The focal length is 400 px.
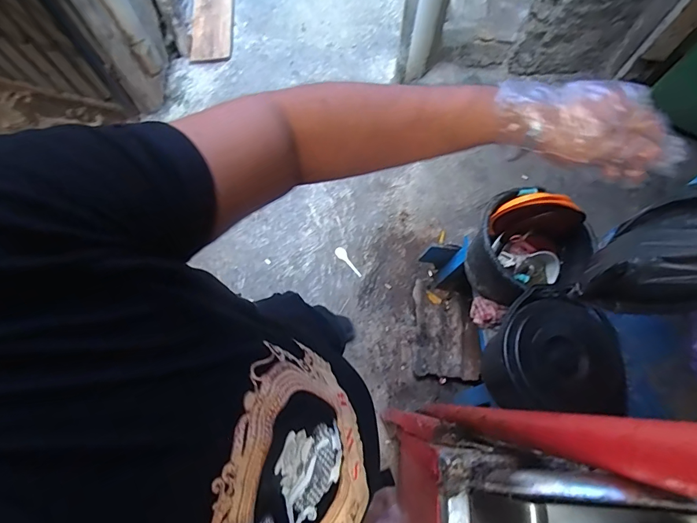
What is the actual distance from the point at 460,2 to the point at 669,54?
35.89 inches

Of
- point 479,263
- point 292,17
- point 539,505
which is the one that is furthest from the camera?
point 292,17

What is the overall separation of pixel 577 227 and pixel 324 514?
99.2cm

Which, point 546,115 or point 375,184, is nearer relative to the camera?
point 546,115

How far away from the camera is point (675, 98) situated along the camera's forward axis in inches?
55.35

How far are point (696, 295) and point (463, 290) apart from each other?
0.945 metres

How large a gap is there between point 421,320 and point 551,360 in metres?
0.524

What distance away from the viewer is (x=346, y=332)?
1441 mm

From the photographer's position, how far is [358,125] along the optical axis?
365 mm

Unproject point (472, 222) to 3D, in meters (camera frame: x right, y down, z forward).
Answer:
(0.502, -0.158, 1.631)

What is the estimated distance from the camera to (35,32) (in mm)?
1227

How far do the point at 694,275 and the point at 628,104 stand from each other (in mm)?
319

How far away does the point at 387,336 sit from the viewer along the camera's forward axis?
4.928ft

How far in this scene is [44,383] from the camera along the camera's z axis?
171 mm

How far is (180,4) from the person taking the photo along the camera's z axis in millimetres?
1783

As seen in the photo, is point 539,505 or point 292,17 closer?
point 539,505

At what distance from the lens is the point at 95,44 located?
51.88 inches

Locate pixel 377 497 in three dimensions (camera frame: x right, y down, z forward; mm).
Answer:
(43, 343, 586)

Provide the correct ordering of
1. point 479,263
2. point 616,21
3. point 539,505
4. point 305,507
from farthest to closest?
point 616,21 → point 479,263 → point 539,505 → point 305,507

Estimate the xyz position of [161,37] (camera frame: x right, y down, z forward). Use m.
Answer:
(-0.793, -0.946, 1.703)

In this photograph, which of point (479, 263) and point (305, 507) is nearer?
point (305, 507)

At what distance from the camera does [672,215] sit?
23.81 inches

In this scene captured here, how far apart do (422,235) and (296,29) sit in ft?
3.840
